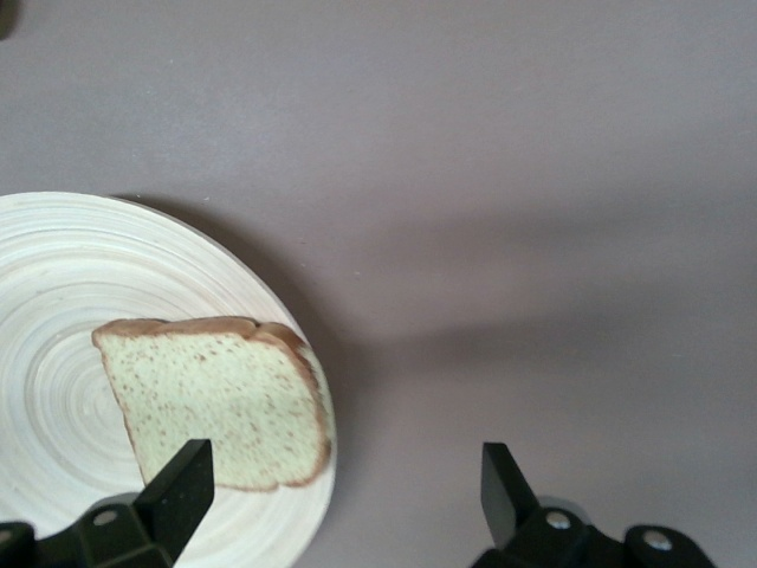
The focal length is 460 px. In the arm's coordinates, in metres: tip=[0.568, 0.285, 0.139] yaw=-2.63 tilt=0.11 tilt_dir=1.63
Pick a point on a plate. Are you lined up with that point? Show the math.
Plate: pixel (71, 308)
Where the gripper would land: (373, 330)
Error right in the picture ≈ -0.182 m
Error up in the picture ≈ 0.023 m
Picture right, in the arm's axes = (cos(yaw), sin(yaw)) = (cos(-2.63), sin(-2.63)) = (-0.872, -0.490)
Picture up, in the arm's axes = (-sin(yaw), cos(yaw)) = (0.490, -0.872)
Move = error right × picture right + error up × picture up = -0.182 × (-0.872, -0.490) + 0.023 × (0.490, -0.872) = (0.170, 0.069) m
New position = tip + move = (0.568, 0.285) + (0.170, 0.069) = (0.738, 0.354) m
Distance to move = √(0.170² + 0.069²) = 0.183 m
Lined up (within 0.02 m)? 0.183 ≥ 0.02, so no
